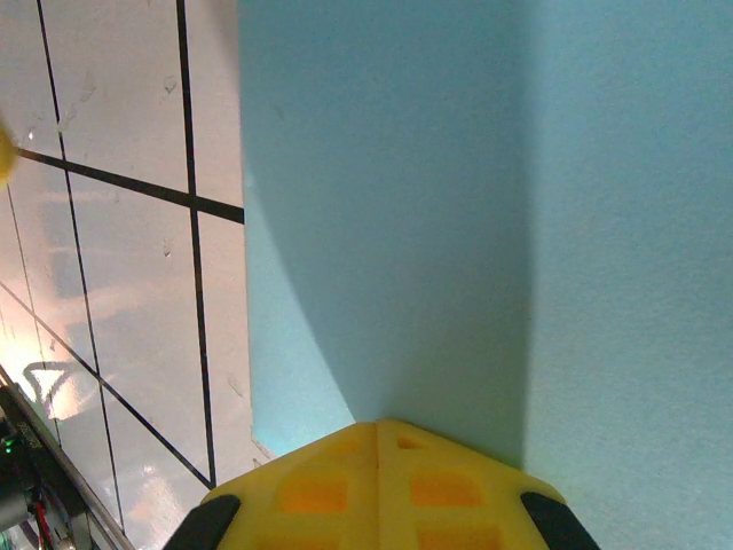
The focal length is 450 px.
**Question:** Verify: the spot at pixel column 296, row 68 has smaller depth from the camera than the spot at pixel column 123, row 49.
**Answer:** Yep

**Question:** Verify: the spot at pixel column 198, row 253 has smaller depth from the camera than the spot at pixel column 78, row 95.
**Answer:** Yep

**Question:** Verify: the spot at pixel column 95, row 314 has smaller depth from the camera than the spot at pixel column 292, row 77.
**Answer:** Nope

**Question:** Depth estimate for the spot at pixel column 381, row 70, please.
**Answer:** 7.5 centimeters

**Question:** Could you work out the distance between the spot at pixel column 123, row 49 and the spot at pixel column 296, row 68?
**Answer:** 7.6 centimeters

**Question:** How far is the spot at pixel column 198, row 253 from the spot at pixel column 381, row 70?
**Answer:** 7.8 centimeters

